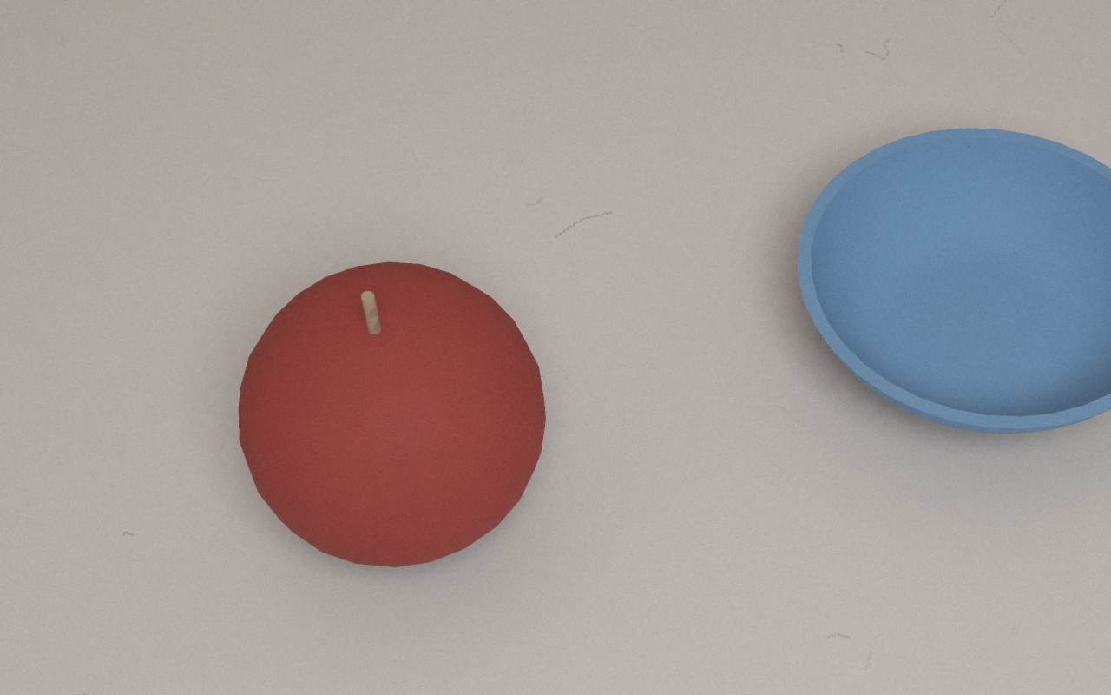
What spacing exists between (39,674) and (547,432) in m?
0.118

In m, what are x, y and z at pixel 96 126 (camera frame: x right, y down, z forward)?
(-0.118, -0.057, 0.442)

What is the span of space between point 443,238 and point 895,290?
0.354ft

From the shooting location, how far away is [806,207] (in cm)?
41.5

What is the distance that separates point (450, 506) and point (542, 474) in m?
0.049

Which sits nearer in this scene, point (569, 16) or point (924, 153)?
point (924, 153)

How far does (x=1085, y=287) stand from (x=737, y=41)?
116 millimetres

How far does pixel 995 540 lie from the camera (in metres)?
0.358

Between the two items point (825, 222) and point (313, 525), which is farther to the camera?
point (825, 222)

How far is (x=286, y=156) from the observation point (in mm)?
432

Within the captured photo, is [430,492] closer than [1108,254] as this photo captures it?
Yes

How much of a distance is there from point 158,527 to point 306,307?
0.068 m

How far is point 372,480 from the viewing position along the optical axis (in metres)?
0.321

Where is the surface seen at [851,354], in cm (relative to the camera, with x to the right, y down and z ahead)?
(6.2, 0.1, 36.0)

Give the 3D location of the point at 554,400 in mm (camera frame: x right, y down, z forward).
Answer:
(0, 12, 384)

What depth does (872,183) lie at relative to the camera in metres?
0.394

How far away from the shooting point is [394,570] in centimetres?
36.0

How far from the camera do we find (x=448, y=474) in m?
0.323

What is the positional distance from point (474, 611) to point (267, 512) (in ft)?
0.169

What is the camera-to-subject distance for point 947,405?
0.372 meters

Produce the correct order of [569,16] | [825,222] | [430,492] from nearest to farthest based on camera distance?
[430,492] → [825,222] → [569,16]

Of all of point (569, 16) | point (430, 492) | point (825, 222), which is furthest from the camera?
point (569, 16)

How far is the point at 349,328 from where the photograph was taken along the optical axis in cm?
32.7
